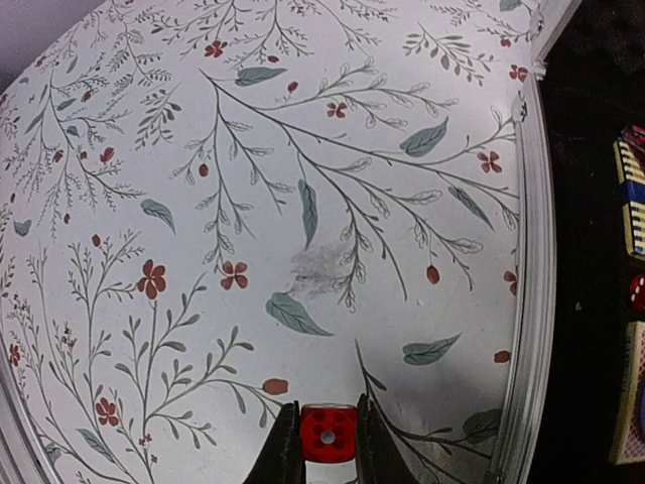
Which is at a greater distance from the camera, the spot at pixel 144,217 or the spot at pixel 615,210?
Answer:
spot at pixel 144,217
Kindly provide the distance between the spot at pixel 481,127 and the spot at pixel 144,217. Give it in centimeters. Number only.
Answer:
19.1
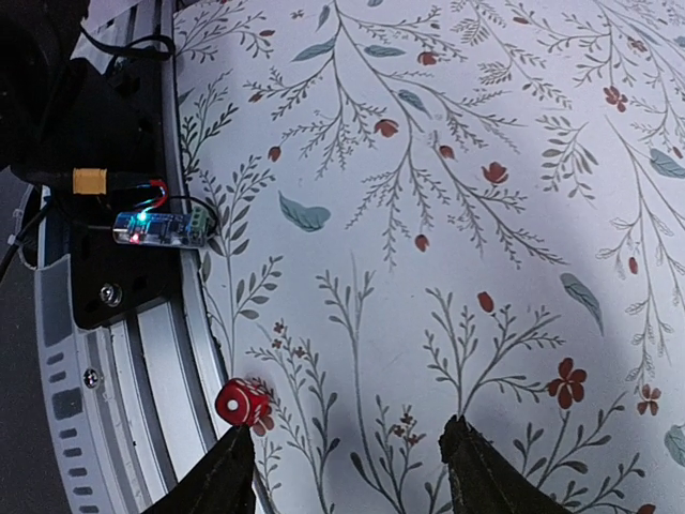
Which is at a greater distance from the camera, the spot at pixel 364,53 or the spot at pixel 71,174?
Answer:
spot at pixel 364,53
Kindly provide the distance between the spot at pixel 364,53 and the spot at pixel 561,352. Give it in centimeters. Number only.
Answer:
18.6
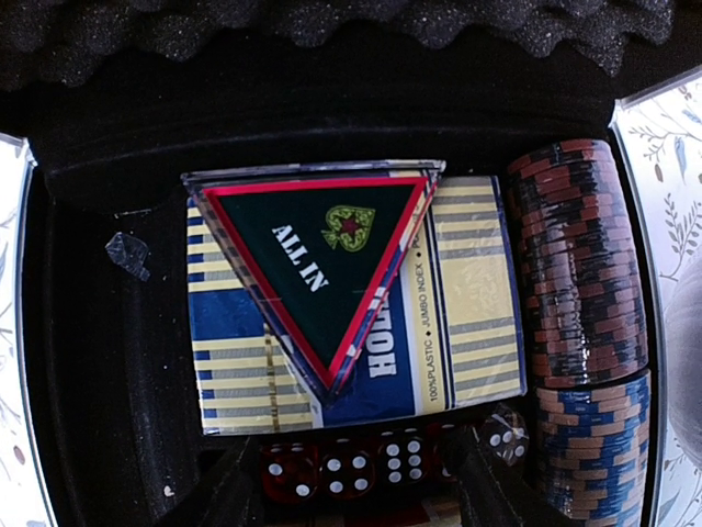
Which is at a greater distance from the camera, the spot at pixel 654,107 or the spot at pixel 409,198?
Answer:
spot at pixel 654,107
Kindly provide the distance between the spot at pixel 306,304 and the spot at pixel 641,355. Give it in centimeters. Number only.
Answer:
9.4
